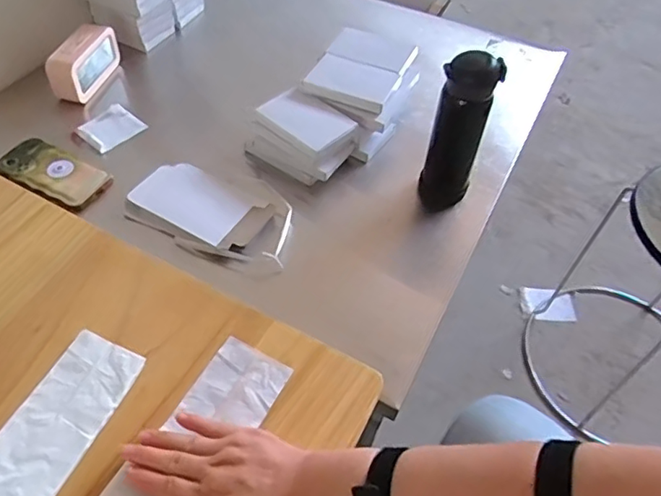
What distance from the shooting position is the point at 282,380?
0.581 m

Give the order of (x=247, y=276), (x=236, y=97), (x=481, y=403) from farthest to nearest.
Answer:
(x=236, y=97) → (x=247, y=276) → (x=481, y=403)

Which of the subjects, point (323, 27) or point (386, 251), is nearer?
point (386, 251)

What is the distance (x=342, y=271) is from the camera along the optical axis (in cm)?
80.3

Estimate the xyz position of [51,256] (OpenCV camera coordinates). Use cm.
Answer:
(-32.5, 1.0, 64.6)

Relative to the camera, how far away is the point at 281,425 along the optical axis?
0.558 metres

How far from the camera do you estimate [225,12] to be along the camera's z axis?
1098mm

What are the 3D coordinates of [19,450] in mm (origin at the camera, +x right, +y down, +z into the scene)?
(-285, 185, 519)

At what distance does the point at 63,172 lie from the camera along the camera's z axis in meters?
0.788

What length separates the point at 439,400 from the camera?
44.20 inches

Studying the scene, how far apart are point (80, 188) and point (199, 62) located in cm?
45.5

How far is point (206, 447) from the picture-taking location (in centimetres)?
50.3

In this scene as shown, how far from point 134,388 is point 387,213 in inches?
17.59

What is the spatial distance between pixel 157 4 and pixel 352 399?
798 mm

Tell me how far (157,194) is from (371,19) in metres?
0.669

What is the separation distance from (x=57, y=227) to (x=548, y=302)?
1035 mm

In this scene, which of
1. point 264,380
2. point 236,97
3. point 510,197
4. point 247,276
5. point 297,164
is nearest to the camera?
point 264,380

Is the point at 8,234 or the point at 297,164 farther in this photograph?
the point at 297,164

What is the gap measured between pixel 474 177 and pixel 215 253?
399 mm

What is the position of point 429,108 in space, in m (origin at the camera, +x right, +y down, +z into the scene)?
(0.169, -0.240, 0.971)

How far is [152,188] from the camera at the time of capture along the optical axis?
0.774 metres

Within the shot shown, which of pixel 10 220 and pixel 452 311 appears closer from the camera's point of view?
pixel 10 220

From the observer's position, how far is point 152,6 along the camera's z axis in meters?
0.980
